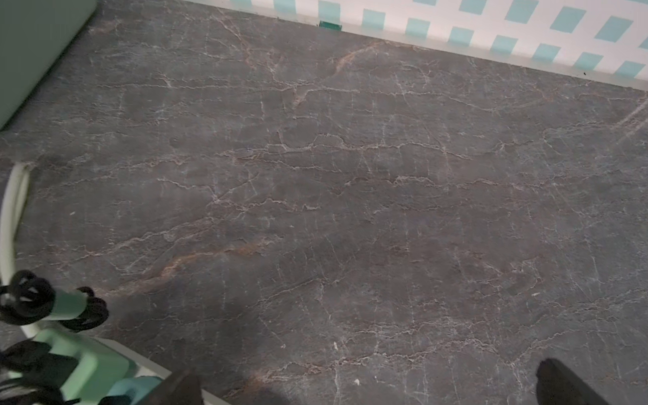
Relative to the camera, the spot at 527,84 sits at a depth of 40.0 cm.
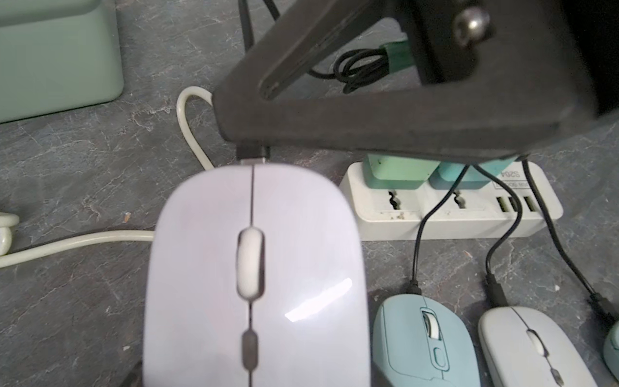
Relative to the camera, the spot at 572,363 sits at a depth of 22.6 cm.
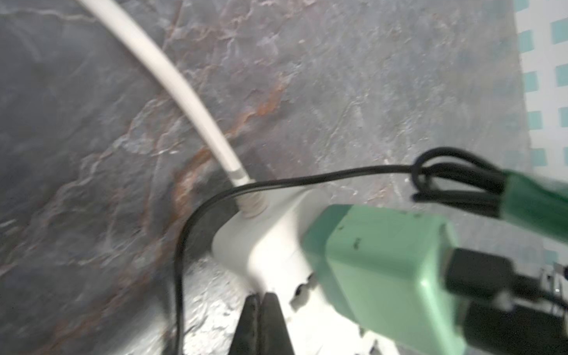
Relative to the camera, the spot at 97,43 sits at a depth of 8.6 cm.
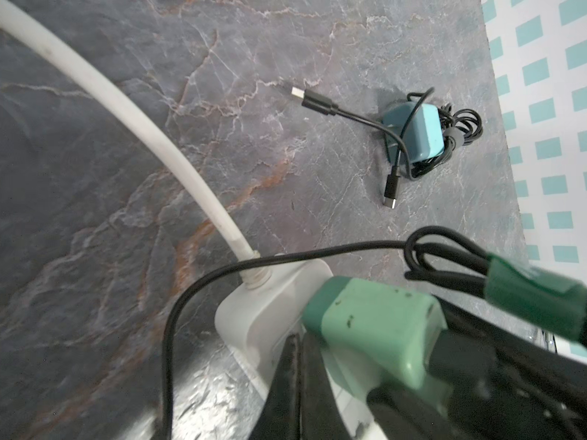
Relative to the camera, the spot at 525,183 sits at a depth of 42.6 cm.
